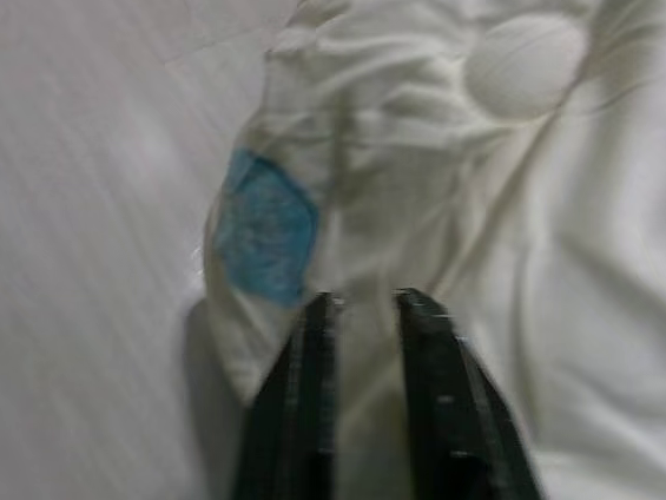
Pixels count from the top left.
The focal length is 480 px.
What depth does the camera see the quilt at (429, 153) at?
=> 14.9 centimeters
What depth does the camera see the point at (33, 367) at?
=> 44.1 centimeters
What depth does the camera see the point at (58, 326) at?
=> 45.6 centimeters
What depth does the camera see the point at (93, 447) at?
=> 43.0 centimeters
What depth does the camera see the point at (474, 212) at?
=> 13.8 centimeters
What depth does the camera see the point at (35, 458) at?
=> 42.1 centimeters
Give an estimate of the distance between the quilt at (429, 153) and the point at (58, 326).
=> 43.5 centimeters
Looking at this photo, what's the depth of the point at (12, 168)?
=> 49.7 centimeters
